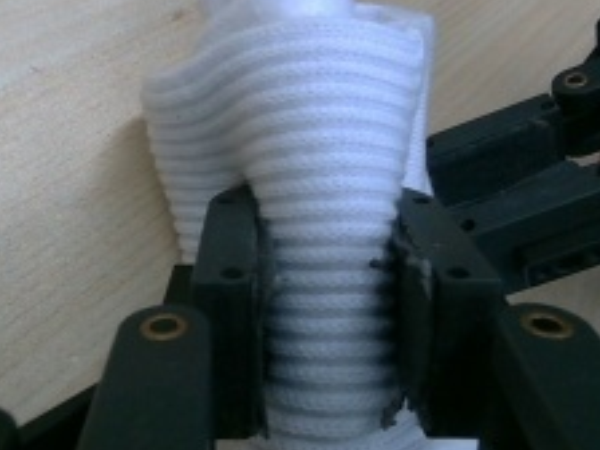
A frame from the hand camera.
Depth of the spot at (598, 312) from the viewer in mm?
Approx. 198 millimeters
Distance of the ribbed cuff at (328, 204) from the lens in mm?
Approx. 87 millimeters
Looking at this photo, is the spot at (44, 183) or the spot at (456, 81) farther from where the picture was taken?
The spot at (456, 81)
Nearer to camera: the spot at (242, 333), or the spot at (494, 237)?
The spot at (242, 333)
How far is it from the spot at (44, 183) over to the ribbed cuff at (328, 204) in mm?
Approx. 60 millimeters
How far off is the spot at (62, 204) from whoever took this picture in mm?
Approx. 112 millimeters
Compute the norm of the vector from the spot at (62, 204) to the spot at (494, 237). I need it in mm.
Approx. 84 millimeters
